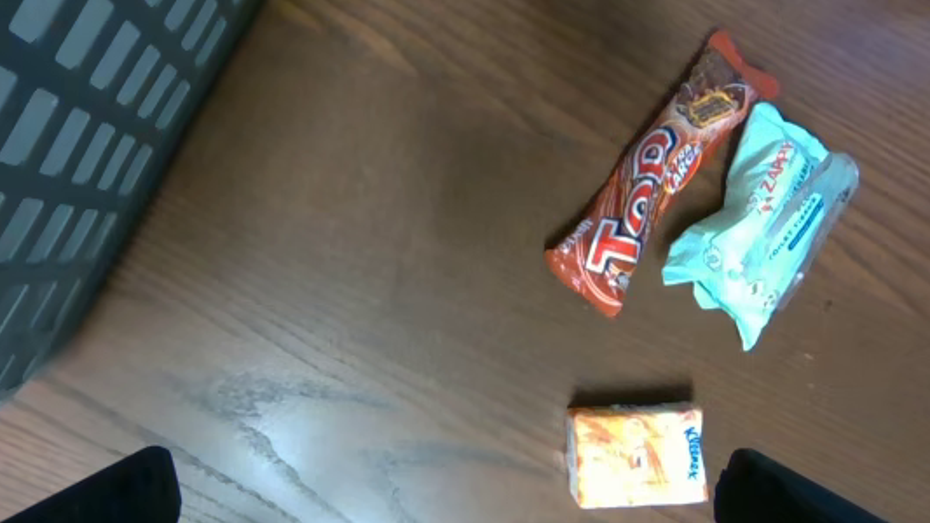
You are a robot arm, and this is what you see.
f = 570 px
[INFO] the large grey plastic basket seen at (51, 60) alignment move from the gripper axis: left by 12.3 cm, then up by 5.7 cm
[INFO] the small orange box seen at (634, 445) left/right of gripper: right
[INFO] forward TCP travel left to the large grey plastic basket: 11.7 cm
